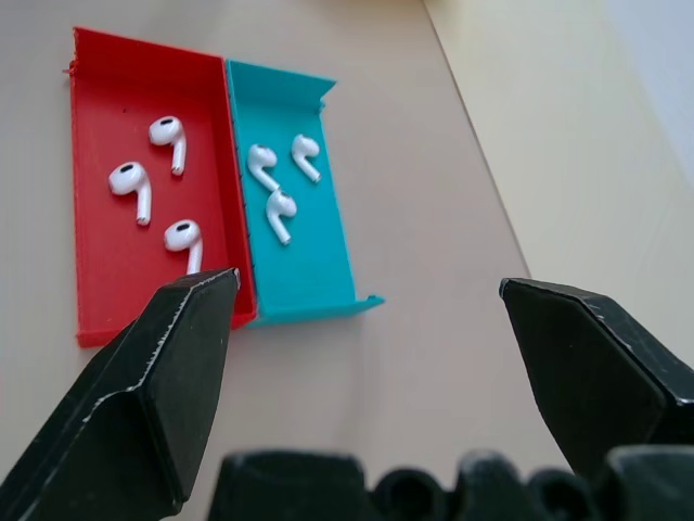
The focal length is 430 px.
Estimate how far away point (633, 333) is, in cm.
6.7
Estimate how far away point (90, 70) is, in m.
0.23
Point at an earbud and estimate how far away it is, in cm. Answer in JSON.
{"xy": [167, 129], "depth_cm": 23.1}
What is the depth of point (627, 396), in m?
0.06
